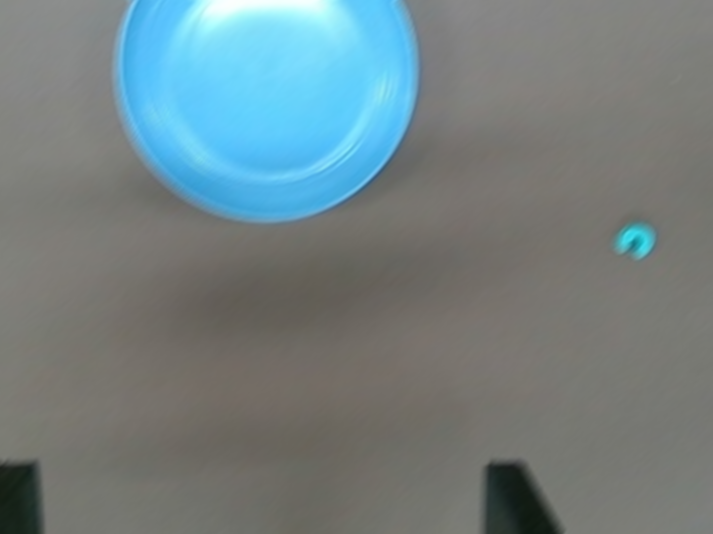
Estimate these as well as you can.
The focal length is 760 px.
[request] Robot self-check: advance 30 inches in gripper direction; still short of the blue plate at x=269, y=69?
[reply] no
